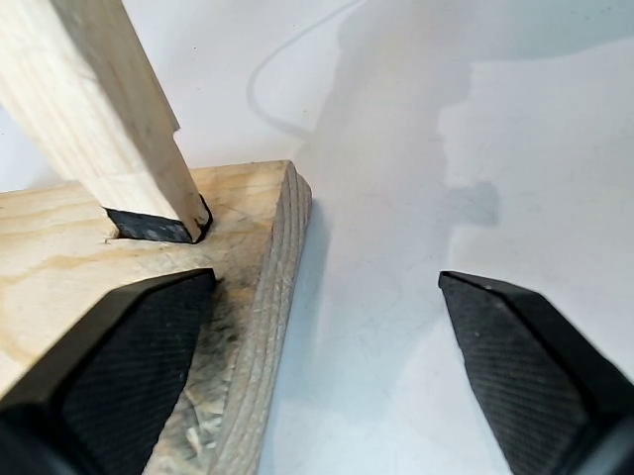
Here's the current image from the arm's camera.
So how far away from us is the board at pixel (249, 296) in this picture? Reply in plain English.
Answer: Close to 9.5 centimeters.
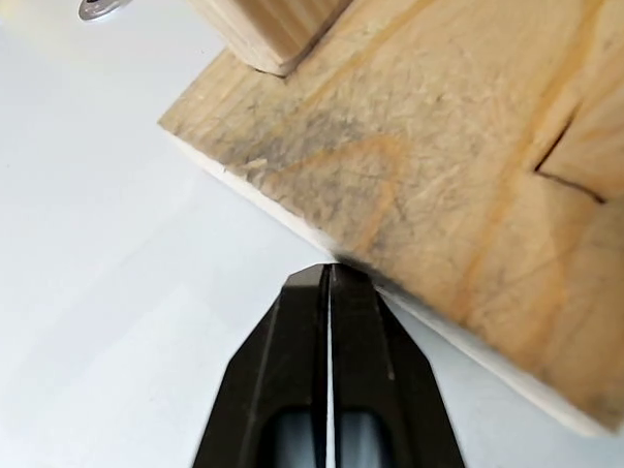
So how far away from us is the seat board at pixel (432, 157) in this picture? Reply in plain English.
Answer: Close to 7.7 centimeters.
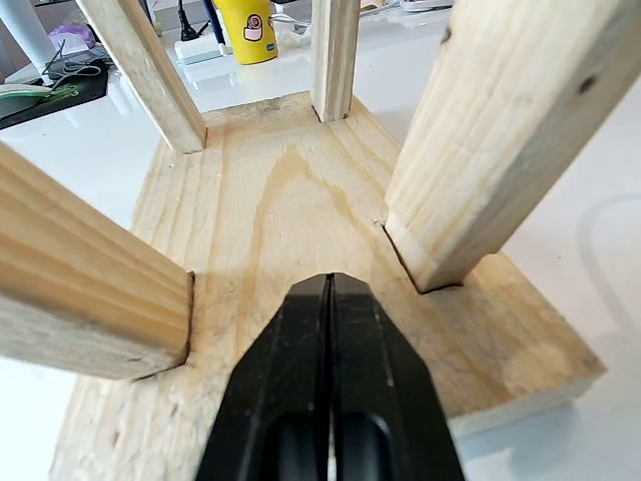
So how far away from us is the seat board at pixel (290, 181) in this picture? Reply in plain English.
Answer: Close to 16.2 centimeters.
